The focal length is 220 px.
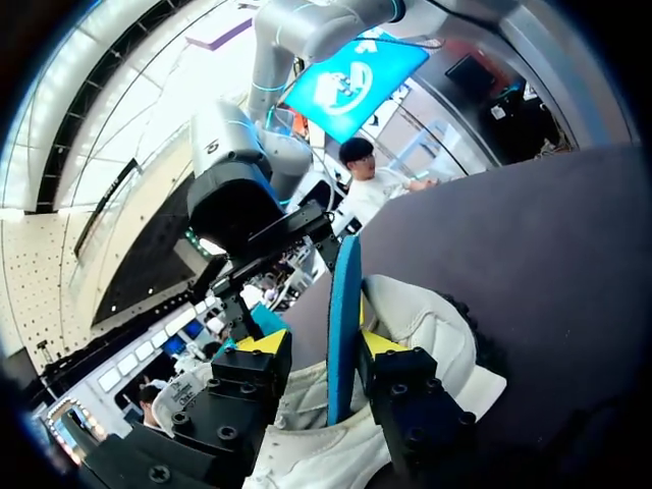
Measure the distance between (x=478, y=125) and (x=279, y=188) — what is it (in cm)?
176.9

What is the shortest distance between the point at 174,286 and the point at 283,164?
723.5cm

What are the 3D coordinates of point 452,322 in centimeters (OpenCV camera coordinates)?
(7.2, 4.1, 10.1)

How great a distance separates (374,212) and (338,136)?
67.4 centimetres

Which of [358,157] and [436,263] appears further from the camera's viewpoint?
[358,157]

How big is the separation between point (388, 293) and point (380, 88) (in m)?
1.64

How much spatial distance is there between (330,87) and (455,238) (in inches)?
61.83

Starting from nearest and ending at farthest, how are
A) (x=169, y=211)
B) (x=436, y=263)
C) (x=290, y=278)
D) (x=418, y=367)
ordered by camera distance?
(x=418, y=367) < (x=436, y=263) < (x=290, y=278) < (x=169, y=211)

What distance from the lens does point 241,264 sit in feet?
0.62

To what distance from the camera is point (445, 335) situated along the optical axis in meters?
0.09

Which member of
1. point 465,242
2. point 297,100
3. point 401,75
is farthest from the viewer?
point 297,100

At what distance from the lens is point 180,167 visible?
429.7 centimetres

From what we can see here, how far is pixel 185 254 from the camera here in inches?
220.20

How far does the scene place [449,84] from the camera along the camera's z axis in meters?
1.08

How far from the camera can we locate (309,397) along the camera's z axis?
141 millimetres

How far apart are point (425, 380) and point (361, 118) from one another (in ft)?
5.42

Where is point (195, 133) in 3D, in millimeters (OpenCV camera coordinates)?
(-178, -159, 227)

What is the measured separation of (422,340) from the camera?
3.63 inches

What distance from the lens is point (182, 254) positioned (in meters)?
5.56

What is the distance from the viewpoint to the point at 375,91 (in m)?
1.21

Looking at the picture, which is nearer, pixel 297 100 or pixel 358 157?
pixel 358 157

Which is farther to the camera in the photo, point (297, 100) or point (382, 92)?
point (297, 100)

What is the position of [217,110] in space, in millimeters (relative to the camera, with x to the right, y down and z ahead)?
(-154, -200, 235)
